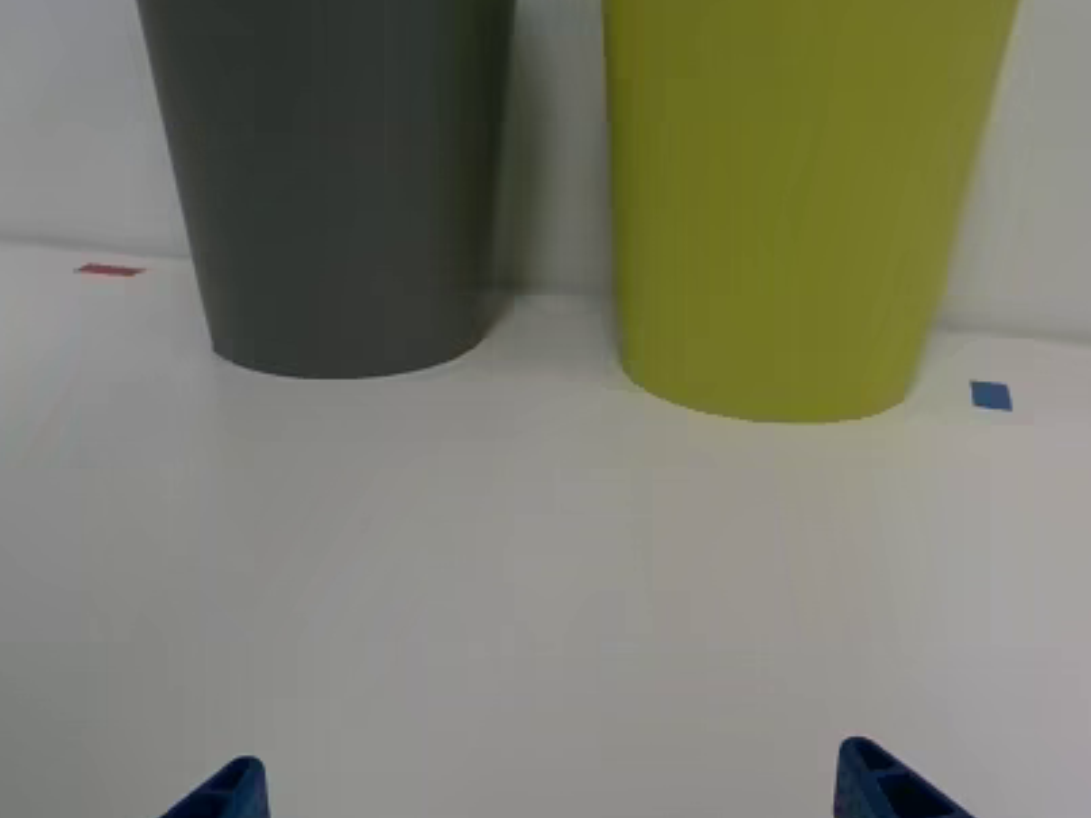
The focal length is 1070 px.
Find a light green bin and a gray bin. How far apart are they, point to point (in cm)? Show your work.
Light green bin: at (794, 134), depth ≈ 44.9 cm
Gray bin: at (334, 109), depth ≈ 48.5 cm
Offset across the image ≈ 20.4 cm
Depth offset = 48.5 − 44.9 = 3.6 cm
Straight-line distance = √(offset across the image² + depth offset²) = √(20.4² + 3.6²) = 20.7 cm
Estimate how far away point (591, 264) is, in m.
0.69
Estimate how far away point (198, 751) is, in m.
0.30
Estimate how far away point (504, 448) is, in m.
0.49
